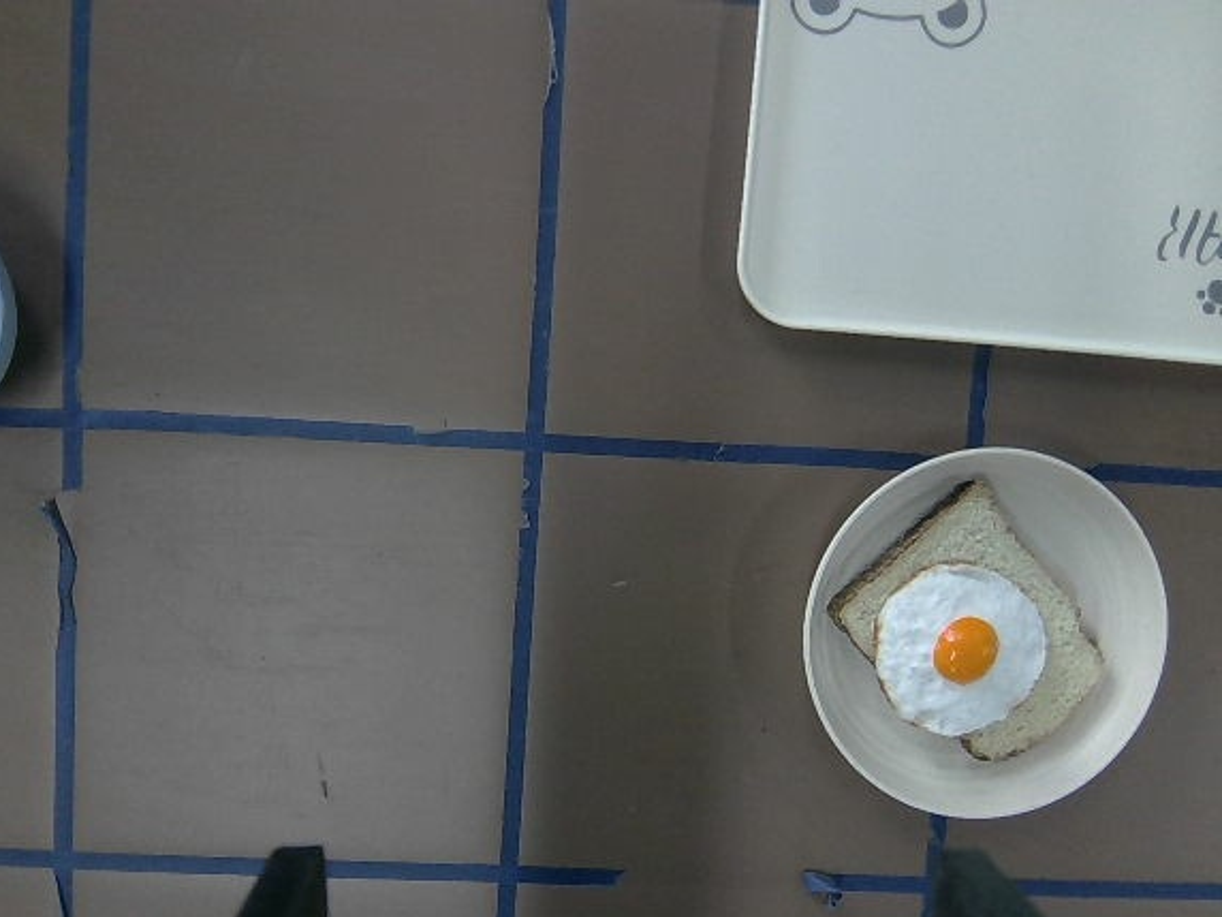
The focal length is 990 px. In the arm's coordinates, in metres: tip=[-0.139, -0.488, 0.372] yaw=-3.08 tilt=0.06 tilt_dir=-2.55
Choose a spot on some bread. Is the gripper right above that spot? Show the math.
Bread: pixel (962, 529)
Spot straight below the gripper: (532, 570)
Offset right in the image ≈ 0.229 m
Offset up in the image ≈ 0.021 m
Image right, in the arm's axes = (cos(yaw), sin(yaw)) = (cos(-3.08), sin(-3.08)) = (-0.998, -0.062)
Image up, in the arm's axes = (-sin(yaw), cos(yaw)) = (0.062, -0.998)
Move = offset right * image right + offset up * image up = 0.229 * (-0.998, -0.062) + 0.021 * (0.062, -0.998) = (-0.227, -0.035) m
Goal = tip + move = (-0.139, -0.488) + (-0.227, -0.035) = (-0.366, -0.523) m
Distance to move = sqrt((-0.227)^2 + (-0.035)^2) = 0.230 m
Lined up (within 0.02 m)? 0.230 >= 0.02, so no
